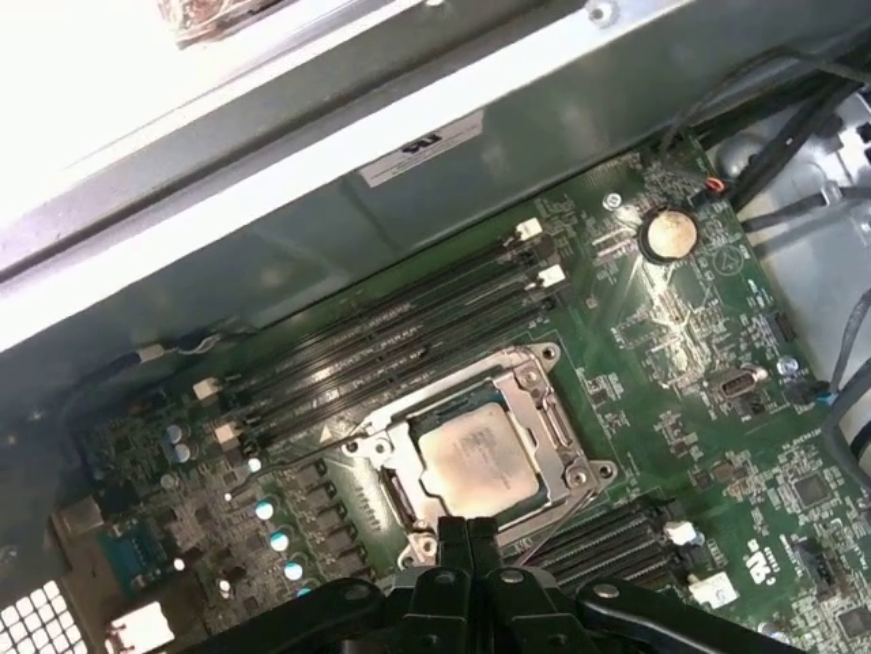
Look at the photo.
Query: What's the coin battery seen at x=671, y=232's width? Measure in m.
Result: Maybe 0.024 m.
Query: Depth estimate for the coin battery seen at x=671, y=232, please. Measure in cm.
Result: 22.2 cm or so.
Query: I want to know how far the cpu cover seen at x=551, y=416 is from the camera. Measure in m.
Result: 0.224 m or so.
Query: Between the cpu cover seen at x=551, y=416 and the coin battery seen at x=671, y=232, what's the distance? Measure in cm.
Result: approx 9.0 cm
